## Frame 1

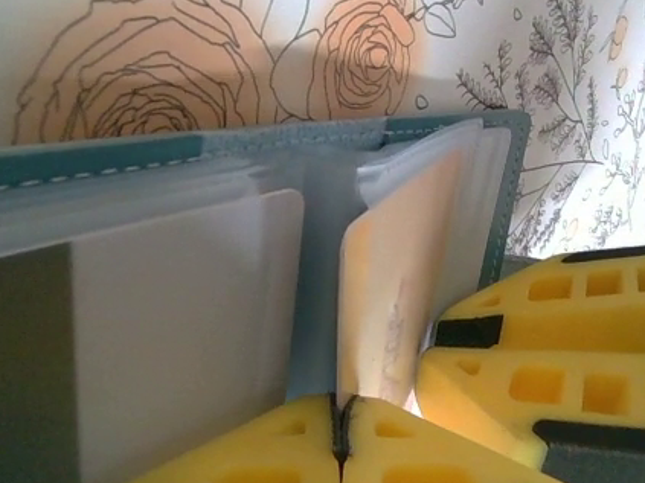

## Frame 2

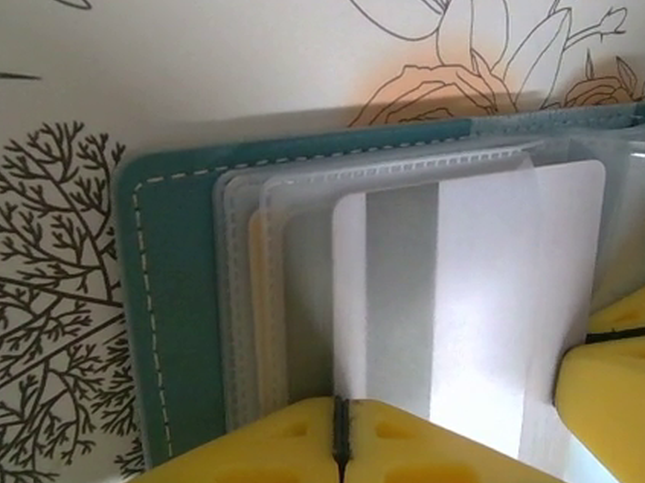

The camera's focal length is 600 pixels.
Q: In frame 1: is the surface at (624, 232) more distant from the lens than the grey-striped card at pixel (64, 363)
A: Yes.
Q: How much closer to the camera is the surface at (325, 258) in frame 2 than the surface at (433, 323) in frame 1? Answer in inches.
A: 2.1 inches.
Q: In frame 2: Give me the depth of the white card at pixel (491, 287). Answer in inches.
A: ~4.1 inches.
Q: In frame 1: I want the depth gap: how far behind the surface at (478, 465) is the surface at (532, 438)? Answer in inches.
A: ~1.2 inches.
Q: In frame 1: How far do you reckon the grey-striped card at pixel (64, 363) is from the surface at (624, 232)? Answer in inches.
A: ~10.2 inches.
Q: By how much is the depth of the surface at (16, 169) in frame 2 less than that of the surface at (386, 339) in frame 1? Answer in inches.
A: 1.5 inches.
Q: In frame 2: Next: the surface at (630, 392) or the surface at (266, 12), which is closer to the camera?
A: The surface at (266, 12).
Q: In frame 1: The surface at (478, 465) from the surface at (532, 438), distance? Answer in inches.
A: ~1.4 inches.
